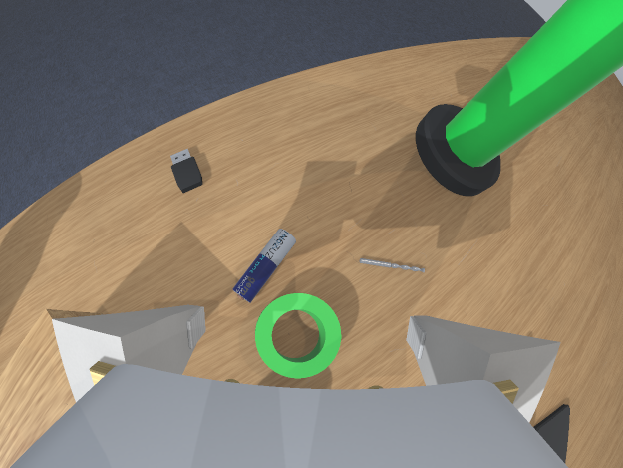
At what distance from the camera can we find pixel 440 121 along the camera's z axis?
0.236 m

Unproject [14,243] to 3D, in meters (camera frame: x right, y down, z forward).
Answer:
(-0.241, 0.008, 0.158)

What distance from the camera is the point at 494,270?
22.9 cm

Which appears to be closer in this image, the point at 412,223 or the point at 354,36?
the point at 412,223

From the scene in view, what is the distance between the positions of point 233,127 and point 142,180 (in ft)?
0.266

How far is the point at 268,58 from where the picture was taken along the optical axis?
1.152 meters

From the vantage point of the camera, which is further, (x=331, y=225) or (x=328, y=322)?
(x=331, y=225)

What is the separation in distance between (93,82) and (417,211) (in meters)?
1.455

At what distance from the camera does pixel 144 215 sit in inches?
7.39

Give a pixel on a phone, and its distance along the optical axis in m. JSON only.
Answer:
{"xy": [556, 430], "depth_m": 0.191}

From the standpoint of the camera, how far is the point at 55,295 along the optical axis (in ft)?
0.519

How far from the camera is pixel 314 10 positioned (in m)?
1.314

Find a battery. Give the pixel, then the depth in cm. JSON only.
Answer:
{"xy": [264, 265], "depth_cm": 18.1}

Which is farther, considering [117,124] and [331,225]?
[117,124]

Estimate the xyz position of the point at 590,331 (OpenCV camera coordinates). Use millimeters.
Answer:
(343, 120, 240)

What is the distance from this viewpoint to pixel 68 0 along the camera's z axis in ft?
3.580

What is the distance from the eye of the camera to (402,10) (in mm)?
1484

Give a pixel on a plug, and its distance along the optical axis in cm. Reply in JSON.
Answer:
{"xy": [185, 171], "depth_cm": 19.4}

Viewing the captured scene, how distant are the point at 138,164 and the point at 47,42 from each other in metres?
1.908

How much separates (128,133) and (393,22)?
152.8 cm
